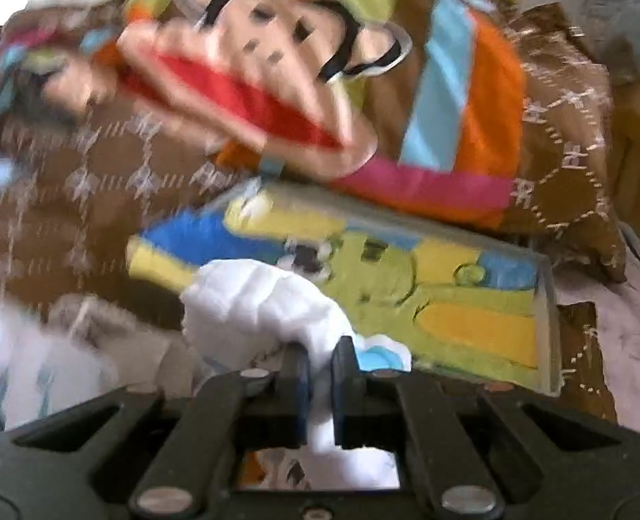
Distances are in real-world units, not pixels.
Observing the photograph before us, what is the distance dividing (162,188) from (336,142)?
0.219 metres

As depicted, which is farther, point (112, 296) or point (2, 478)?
point (112, 296)

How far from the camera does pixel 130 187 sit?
1.763ft

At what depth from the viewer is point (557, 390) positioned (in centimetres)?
35.8

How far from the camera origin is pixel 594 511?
50mm

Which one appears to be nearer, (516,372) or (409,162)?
(516,372)

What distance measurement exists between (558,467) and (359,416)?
0.131 ft

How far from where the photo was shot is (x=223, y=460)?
6.7 cm

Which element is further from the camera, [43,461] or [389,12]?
[389,12]

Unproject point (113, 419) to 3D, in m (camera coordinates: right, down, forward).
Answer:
(-0.034, 0.027, 0.076)

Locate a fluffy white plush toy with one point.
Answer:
(263, 308)

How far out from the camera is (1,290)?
394 mm

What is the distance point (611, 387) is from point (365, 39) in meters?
0.535

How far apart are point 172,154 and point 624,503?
0.587m

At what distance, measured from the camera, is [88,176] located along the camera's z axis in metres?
0.518

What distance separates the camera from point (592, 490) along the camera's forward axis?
0.054 m

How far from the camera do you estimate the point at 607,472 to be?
0.186 feet

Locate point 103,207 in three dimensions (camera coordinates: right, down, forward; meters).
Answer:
(-0.236, -0.055, 0.517)
